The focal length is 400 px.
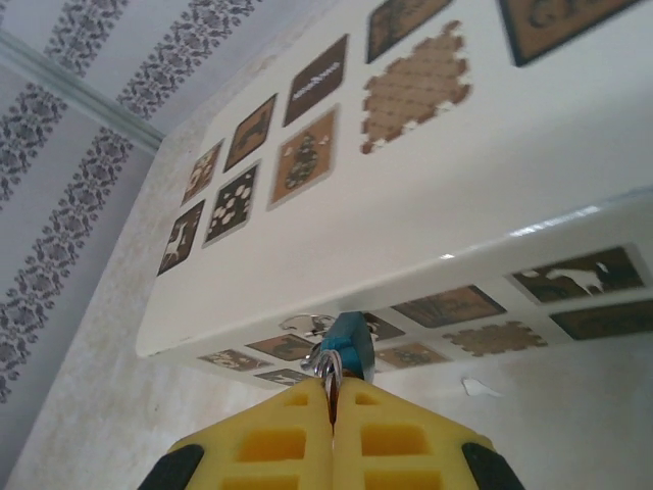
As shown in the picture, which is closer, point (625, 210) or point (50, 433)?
point (625, 210)

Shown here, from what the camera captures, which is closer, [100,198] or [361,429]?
[361,429]

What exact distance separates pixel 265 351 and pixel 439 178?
0.339 ft

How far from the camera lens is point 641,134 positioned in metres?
0.075

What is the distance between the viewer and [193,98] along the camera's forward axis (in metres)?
0.767

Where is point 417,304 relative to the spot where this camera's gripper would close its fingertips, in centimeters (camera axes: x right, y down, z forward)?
(2.6, -1.9, 2.4)

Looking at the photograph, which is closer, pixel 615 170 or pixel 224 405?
pixel 615 170

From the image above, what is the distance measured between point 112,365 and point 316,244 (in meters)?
0.429

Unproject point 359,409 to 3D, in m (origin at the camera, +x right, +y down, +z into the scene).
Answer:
(0.006, 0.030, 0.075)

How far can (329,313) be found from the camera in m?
0.126

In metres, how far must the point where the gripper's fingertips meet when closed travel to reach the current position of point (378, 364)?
0.092

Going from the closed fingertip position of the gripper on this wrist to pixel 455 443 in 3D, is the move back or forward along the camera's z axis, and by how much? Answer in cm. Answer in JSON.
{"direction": "back", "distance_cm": 3.0}

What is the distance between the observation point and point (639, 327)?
12.4 cm

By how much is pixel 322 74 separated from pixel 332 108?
0.033m

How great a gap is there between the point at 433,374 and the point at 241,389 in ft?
0.472

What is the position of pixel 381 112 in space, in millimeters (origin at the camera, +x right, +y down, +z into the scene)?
(18, -46, 136)

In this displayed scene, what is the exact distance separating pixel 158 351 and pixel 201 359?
20mm

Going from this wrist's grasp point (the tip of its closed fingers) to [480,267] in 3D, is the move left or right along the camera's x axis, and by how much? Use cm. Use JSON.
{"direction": "right", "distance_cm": 3.7}

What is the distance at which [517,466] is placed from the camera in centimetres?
13.8

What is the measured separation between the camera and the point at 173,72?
2.370 ft

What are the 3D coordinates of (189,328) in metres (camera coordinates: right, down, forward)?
(-0.058, 0.033, 0.170)

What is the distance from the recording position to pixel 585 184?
7.8 centimetres

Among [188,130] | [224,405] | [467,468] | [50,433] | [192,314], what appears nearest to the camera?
[467,468]

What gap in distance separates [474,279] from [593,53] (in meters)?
0.057

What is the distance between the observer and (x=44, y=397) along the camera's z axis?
2.127 feet

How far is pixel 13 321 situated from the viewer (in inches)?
25.36

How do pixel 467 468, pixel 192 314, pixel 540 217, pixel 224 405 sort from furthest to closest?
pixel 224 405 > pixel 192 314 > pixel 540 217 > pixel 467 468
